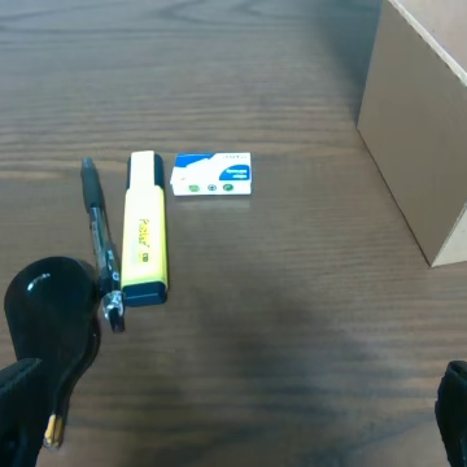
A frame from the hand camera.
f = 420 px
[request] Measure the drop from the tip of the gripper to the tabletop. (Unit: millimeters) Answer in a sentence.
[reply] The tips are 114 millimeters up.
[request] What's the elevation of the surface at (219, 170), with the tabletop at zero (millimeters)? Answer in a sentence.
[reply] It's 16 millimeters up.
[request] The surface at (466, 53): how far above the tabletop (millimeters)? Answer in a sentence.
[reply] Its height is 51 millimeters.
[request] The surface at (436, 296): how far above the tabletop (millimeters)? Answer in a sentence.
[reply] It's 0 millimeters up.
